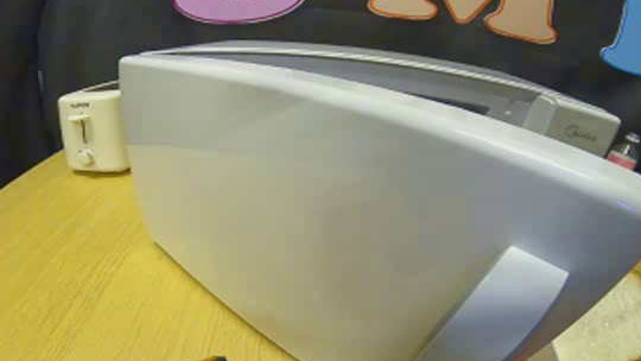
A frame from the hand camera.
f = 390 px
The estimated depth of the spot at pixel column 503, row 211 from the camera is 10.0 centimeters.
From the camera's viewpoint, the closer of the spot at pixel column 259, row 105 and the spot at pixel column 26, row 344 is the spot at pixel column 259, row 105.
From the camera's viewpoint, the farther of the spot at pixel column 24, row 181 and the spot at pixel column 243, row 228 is the spot at pixel column 24, row 181.
